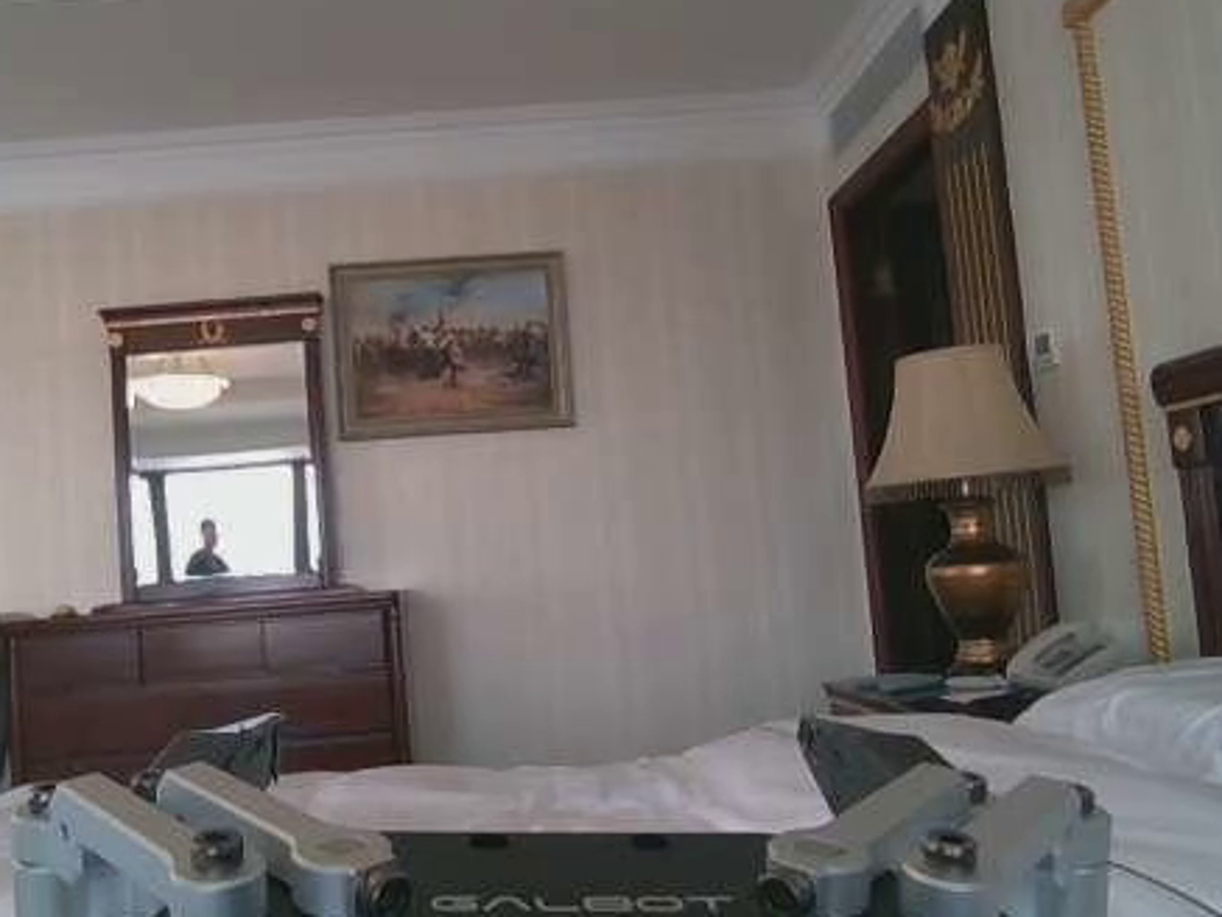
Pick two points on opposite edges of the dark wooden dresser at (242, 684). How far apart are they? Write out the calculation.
True size ≈ 110.2 cm
Edges: (13, 698), (404, 675)
Size in pixels = √((404 − 13)² + (698 − 675)²) = 392 px
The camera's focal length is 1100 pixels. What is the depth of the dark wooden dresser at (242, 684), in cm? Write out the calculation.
Distance from the camera = focal length × true size ÷ size in pixels = 1100 × 110.2 ÷ 392 = 309.2 cm
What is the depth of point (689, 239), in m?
3.720
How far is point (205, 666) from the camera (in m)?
3.096
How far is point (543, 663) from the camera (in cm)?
358.1
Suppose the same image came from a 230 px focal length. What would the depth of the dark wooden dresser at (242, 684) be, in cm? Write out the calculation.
Distance from the camera = focal length × true size ÷ size in pixels = 230 × 110.2 ÷ 392 = 64.7 cm
